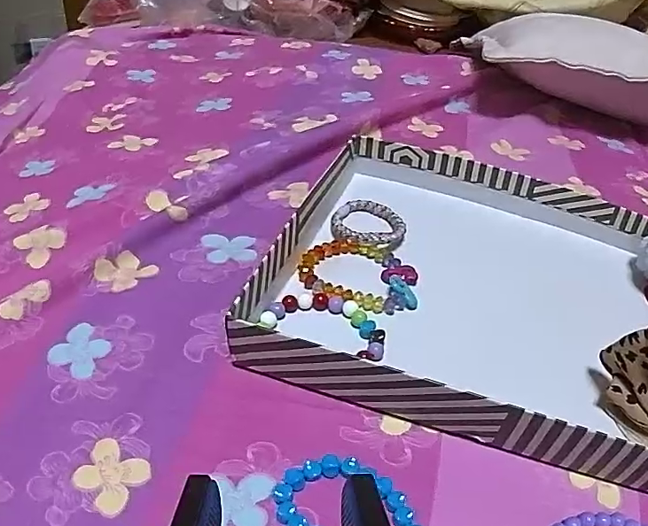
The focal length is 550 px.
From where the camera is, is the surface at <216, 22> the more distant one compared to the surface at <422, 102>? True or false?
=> True.
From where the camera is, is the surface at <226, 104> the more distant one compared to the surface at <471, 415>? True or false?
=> True.
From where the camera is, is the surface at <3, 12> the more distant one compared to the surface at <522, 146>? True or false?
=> True.
